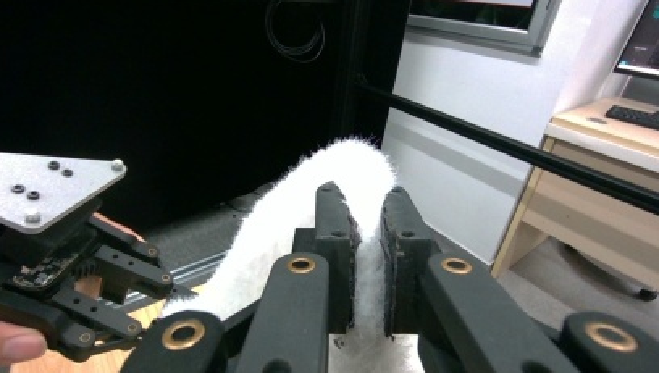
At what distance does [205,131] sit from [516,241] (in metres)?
1.36

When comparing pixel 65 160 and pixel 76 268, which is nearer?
pixel 65 160

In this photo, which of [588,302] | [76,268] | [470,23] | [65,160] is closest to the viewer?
[65,160]

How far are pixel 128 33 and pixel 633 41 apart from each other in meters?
1.71

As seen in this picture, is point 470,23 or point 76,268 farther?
point 470,23

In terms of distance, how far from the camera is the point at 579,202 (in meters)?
1.17

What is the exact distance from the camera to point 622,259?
1.12 metres

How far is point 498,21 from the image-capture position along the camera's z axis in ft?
3.90

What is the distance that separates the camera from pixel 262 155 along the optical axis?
1714 millimetres

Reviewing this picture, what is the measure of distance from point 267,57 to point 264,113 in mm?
252

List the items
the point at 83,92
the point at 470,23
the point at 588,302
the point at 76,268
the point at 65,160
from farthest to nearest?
the point at 588,302 → the point at 470,23 → the point at 83,92 → the point at 76,268 → the point at 65,160

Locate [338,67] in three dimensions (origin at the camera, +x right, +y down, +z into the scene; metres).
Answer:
(0.035, -0.470, 1.381)

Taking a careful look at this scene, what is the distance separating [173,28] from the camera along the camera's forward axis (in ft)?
3.85

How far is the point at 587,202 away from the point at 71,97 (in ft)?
5.59

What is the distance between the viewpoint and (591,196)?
1.14 m

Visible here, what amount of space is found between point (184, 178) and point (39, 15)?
0.74 metres

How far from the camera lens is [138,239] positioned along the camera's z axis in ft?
0.78

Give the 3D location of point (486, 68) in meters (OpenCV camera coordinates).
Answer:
(0.561, -0.420, 1.246)

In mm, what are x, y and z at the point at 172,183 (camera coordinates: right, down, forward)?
(-680, -14, 1511)

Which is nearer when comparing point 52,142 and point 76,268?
point 76,268

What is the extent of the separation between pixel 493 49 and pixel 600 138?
0.44 m

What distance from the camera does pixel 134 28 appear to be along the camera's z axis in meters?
1.11

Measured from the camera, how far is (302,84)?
159.1cm
